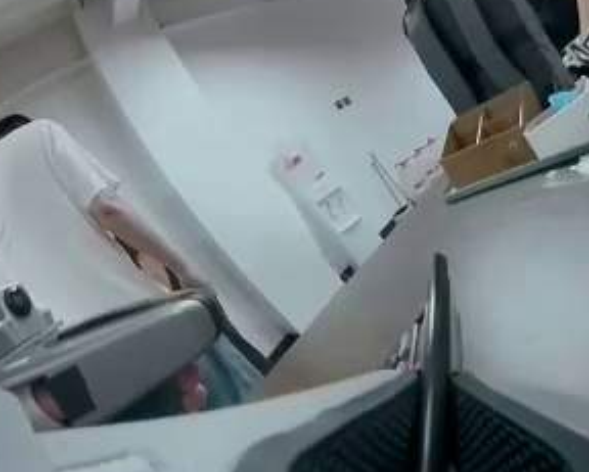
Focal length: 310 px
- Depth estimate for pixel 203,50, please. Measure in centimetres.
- Roughly 243.6 centimetres.
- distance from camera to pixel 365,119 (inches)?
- 117.8 inches, roughly.
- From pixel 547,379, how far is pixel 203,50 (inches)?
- About 115.6 inches.
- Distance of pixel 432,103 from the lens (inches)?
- It's about 134.1 inches away.
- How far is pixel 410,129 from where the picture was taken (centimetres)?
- It's about 321.1 centimetres away.
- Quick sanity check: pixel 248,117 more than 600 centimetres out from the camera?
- nope
